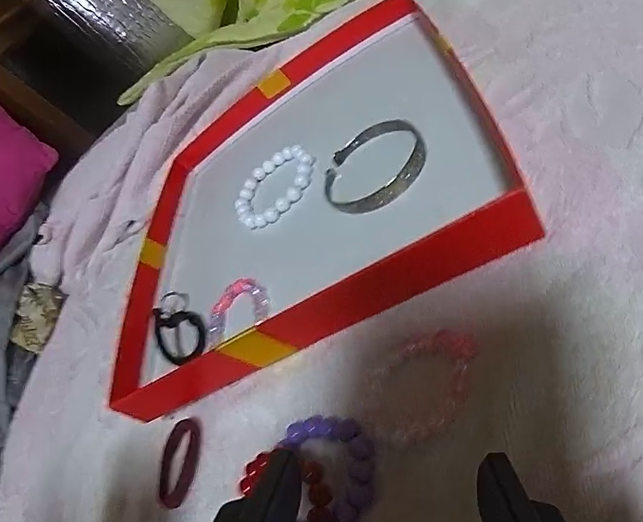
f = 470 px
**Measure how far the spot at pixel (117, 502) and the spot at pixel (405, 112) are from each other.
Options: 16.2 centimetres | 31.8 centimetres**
31.8 centimetres

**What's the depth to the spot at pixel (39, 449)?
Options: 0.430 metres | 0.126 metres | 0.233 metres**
0.430 metres

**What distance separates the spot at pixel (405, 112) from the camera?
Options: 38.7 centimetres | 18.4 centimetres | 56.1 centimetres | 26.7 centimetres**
26.7 centimetres

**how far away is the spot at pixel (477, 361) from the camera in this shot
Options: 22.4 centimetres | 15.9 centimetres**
15.9 centimetres

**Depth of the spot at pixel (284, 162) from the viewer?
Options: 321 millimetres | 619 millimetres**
321 millimetres

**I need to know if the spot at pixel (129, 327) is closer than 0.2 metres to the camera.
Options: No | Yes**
No

